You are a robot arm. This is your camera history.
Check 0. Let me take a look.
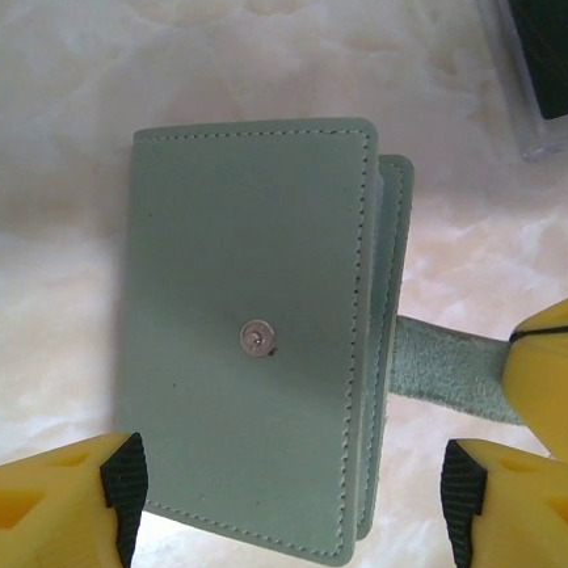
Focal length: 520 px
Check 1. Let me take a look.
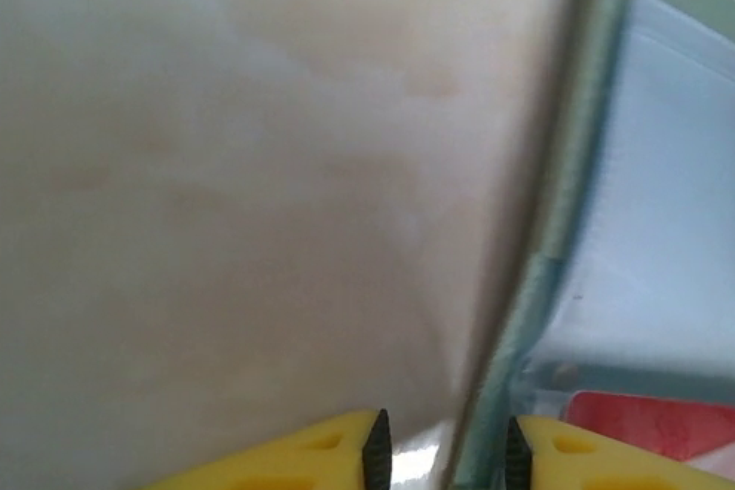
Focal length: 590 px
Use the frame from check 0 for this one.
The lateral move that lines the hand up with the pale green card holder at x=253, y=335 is 1cm left.
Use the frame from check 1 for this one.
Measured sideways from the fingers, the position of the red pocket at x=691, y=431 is 5cm right.
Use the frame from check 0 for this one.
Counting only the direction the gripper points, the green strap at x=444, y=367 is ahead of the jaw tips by 3cm.
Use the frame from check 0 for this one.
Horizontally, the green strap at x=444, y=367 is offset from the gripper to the right.
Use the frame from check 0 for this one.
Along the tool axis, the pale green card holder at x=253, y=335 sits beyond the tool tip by 4cm.
